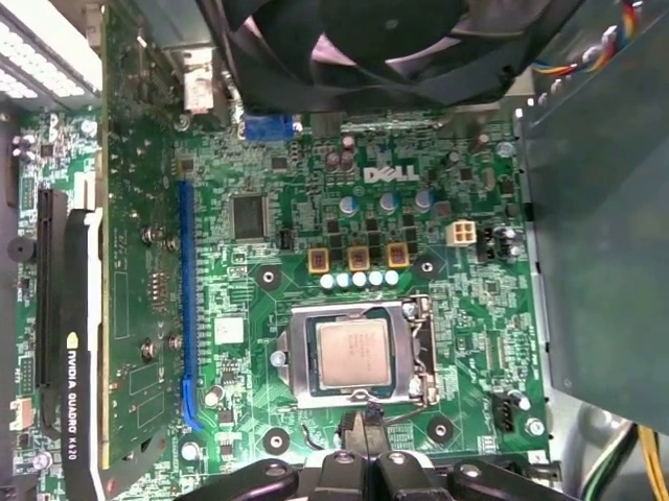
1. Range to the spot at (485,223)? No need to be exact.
The camera's distance to the spot at (485,223) comes out to 0.20 metres.
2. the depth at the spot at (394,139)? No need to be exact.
Looking through the camera, the spot at (394,139) is about 0.20 metres away.
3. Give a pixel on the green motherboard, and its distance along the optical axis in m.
(460,343), 0.19 metres
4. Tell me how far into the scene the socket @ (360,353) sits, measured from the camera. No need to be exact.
Along the camera's viewing axis, the socket @ (360,353) is 0.19 metres out.
